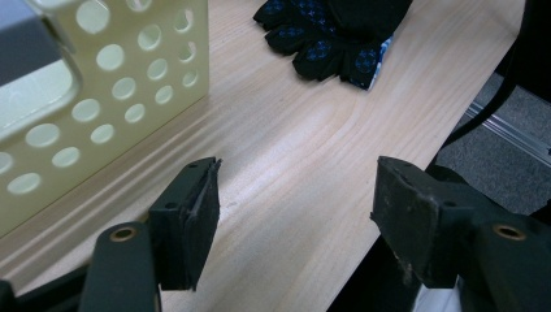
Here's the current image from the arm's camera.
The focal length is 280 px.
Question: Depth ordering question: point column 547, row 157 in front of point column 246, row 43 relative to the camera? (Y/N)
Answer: N.

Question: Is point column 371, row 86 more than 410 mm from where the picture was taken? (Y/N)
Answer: N.

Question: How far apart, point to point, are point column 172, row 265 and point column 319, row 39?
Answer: 160 mm.

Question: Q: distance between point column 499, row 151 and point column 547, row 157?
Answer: 205 mm.

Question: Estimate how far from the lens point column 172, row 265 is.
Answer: 68 mm.

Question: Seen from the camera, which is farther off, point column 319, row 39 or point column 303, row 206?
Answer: Point column 319, row 39.

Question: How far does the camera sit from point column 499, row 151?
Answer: 1021 mm.

